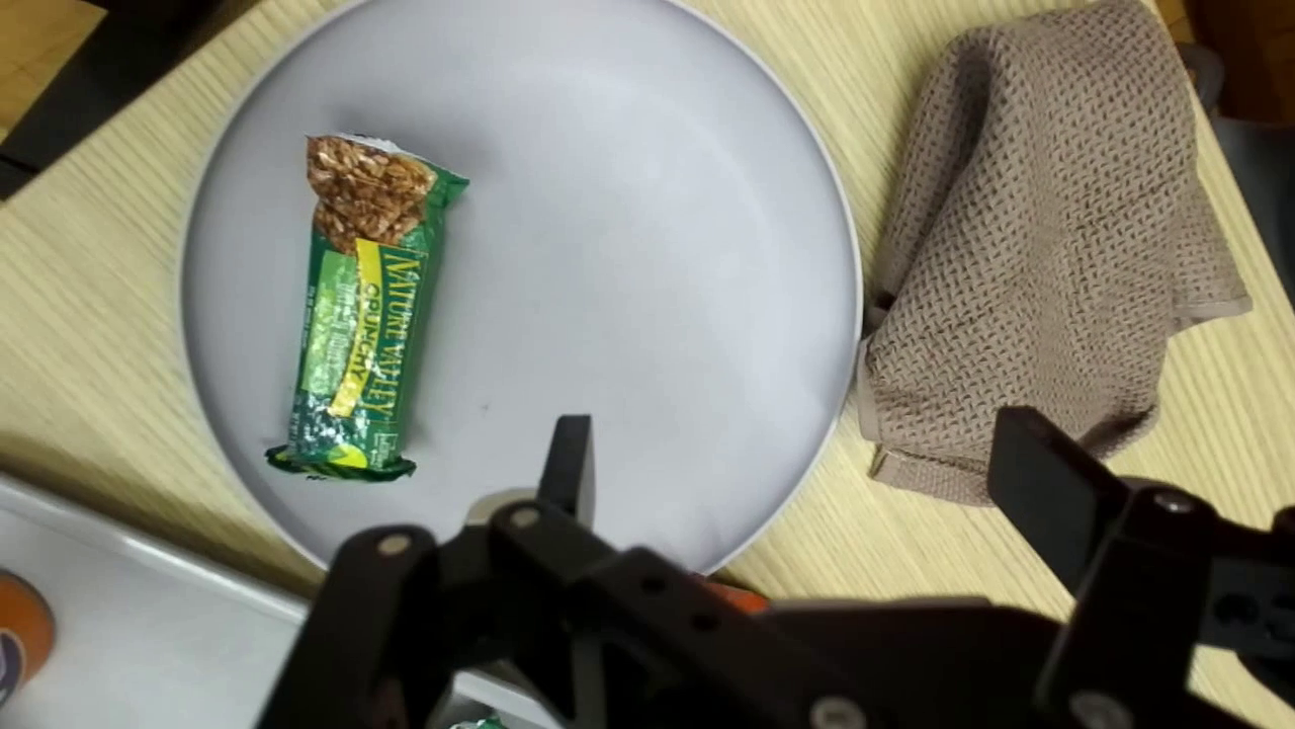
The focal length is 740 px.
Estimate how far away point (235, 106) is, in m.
0.254
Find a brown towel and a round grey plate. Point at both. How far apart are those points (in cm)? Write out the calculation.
Brown towel: at (1041, 243), depth ≈ 28.1 cm
Round grey plate: at (608, 264), depth ≈ 30.3 cm
Gap in the image plane ≈ 16.6 cm
Depth gap = 30.3 − 28.1 = 2.2 cm
Straight-line distance = √(gap in the image plane² + depth gap²) = √(16.6² + 2.2²) = 16.7 cm
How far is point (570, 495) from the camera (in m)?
0.124
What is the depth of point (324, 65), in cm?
26.4
